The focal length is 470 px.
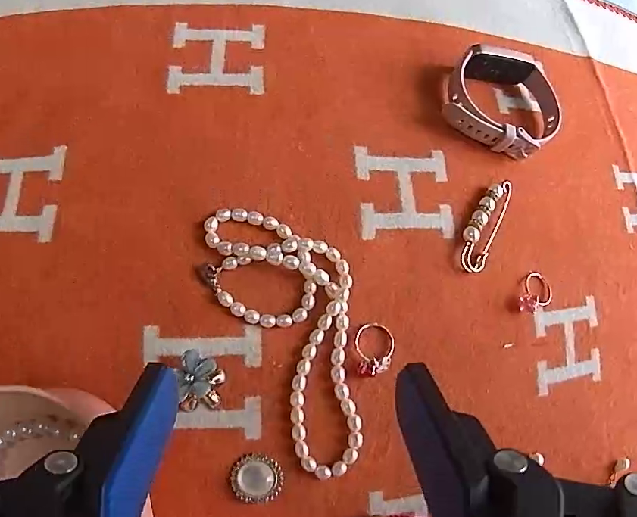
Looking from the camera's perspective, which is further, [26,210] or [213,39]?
[213,39]

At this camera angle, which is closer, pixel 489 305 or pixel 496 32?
pixel 489 305

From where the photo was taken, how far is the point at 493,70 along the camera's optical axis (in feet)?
0.75

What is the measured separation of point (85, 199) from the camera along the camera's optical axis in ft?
0.58

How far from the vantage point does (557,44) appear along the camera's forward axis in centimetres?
26.8

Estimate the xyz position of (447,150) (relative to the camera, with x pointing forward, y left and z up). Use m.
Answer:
(0.220, -0.064, 0.053)

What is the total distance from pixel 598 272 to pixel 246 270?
18.8 centimetres

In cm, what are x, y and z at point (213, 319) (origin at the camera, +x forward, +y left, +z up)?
(17.6, 4.1, -2.4)

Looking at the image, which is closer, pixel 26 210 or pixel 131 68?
pixel 26 210

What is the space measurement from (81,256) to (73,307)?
0.069 feet

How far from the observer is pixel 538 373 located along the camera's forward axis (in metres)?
0.20

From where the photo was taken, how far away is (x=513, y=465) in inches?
3.10

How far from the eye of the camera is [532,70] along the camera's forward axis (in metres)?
0.23

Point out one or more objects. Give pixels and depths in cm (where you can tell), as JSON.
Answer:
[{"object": "pink watch", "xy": [501, 101], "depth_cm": 23.8}, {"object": "pearl necklace", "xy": [300, 314]}, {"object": "pearl pin", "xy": [486, 226], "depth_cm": 21.3}, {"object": "pink-stone ring", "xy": [533, 294]}, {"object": "blue flower brooch", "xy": [199, 378], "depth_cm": 16.7}, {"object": "pearl bracelet", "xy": [18, 435]}]

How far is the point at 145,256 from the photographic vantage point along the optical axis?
17.6cm

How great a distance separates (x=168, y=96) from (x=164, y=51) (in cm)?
2.8

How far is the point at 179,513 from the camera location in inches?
6.06

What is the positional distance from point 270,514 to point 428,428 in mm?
98
